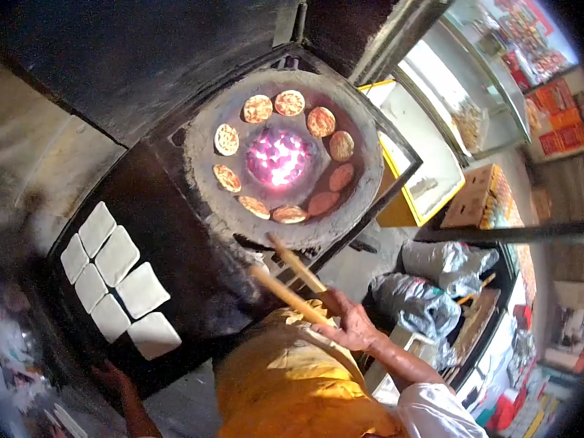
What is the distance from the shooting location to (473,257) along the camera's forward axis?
84.0 cm

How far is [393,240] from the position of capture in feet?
4.498

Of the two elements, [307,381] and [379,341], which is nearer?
[307,381]

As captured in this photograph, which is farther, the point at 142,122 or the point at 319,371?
the point at 142,122

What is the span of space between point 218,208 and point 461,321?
1317mm

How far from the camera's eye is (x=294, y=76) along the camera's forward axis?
2.044 ft

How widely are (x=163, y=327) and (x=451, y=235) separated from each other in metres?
1.423

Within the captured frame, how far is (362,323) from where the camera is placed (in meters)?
0.368

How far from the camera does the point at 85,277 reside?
43.4 centimetres

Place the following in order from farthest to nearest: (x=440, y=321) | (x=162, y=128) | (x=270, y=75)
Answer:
(x=440, y=321) → (x=270, y=75) → (x=162, y=128)

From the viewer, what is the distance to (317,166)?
0.742m

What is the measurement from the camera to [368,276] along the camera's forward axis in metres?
1.337

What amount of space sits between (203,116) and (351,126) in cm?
46.0

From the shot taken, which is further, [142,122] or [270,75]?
[270,75]

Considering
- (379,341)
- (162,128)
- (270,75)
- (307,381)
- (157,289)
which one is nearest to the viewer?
(307,381)

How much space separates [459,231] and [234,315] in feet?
4.191

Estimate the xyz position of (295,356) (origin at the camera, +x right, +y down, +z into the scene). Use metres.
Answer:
(0.012, 0.266, 0.375)

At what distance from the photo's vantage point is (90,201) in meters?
0.483

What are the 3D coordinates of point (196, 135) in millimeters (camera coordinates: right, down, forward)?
(-274, -244, 579)

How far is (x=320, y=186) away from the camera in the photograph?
73.1 centimetres

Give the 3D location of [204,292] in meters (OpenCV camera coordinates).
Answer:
(-0.210, 0.178, 0.496)

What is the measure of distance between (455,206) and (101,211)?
175.2 centimetres

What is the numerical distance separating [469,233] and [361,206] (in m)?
0.938
